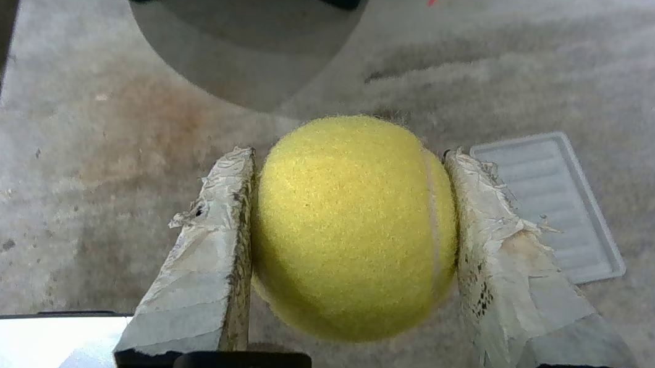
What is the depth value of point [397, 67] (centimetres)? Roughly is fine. 83 centimetres or so.
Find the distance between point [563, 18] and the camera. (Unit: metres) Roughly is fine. Estimated at 0.85 metres.
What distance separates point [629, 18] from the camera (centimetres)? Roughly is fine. Close to 85 centimetres.
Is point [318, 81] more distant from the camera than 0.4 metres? Yes.
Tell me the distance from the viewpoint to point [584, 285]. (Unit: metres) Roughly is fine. 0.65 metres.
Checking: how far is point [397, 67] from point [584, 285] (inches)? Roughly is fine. Approximately 21 inches.
